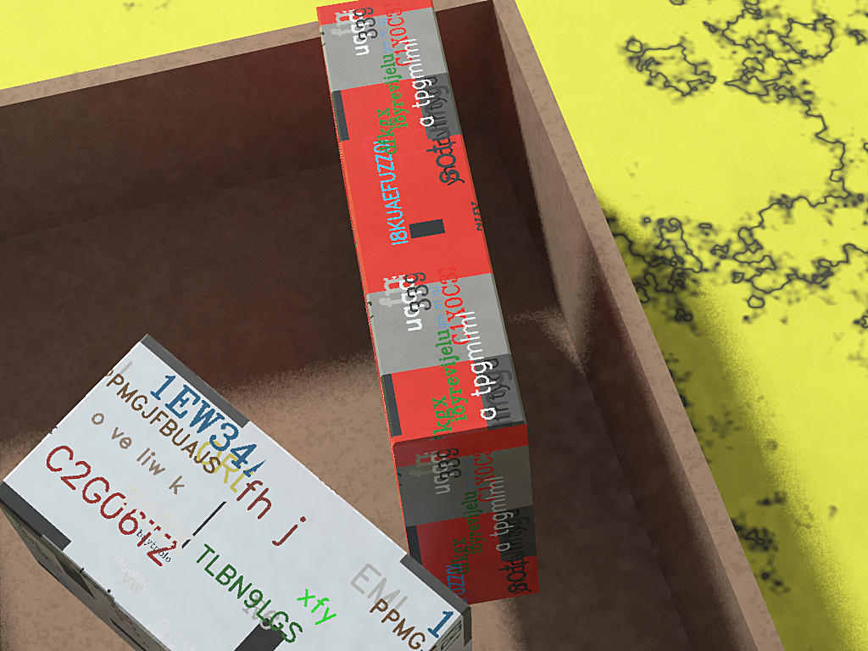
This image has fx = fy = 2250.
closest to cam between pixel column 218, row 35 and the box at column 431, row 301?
The box at column 431, row 301
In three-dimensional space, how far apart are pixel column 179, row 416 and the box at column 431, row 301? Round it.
8 cm
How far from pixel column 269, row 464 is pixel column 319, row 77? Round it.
21 cm
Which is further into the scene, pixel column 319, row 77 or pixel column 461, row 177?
Pixel column 319, row 77
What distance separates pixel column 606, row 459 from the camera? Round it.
77 cm
